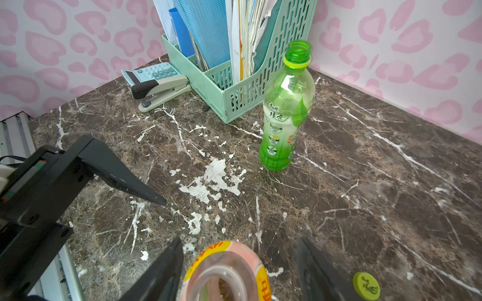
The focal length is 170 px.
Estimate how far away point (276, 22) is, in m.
0.33
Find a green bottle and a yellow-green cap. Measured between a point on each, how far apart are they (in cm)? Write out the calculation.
Green bottle: pixel (290, 88), depth ≈ 20.5 cm
Yellow-green cap: pixel (365, 283), depth ≈ 23.8 cm
Gap across the image ≈ 27.3 cm
Depth gap = 23.8 − 20.5 = 3.3 cm
Straight-line distance = √(gap across the image² + depth gap²) = √(27.3² + 3.3²) = 27.5 cm
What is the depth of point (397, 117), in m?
0.41
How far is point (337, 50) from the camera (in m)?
0.49
